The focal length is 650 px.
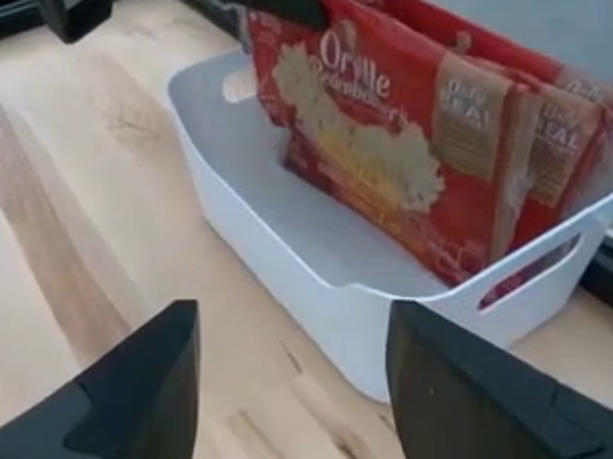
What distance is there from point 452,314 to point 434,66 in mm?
96

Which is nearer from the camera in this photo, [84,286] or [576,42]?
[84,286]

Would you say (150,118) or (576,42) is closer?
(150,118)

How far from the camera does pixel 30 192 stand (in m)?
0.389

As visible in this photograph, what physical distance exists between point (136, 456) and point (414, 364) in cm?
4.5

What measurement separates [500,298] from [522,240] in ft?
0.133

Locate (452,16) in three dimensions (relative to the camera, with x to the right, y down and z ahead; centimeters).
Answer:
(6.8, -10.0, 31.2)

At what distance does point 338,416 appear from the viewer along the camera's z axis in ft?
0.899

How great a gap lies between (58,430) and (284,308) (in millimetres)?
260

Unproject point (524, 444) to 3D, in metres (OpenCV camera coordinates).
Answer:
(0.022, 0.022, 0.069)

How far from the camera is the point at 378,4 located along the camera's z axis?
33.5cm

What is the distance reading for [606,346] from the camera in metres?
0.308

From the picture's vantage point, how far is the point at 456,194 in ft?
0.953

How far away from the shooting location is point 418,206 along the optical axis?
1.033 feet

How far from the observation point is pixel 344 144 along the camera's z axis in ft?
1.087

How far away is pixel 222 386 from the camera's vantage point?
288mm

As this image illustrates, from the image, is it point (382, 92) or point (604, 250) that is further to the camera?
point (604, 250)
